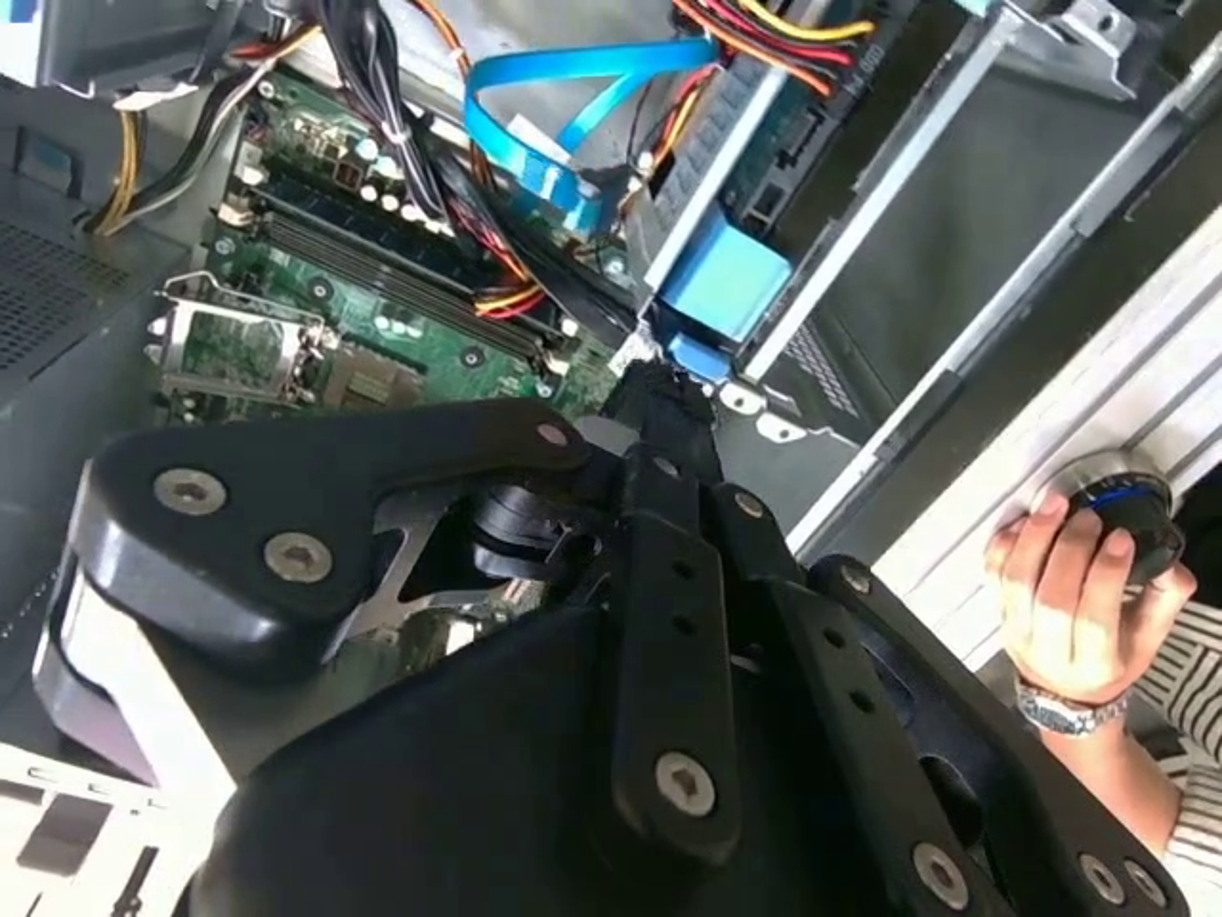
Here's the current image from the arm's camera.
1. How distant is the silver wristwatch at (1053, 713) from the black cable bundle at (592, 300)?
approx. 41.2 cm
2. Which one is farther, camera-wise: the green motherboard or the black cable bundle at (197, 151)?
the green motherboard
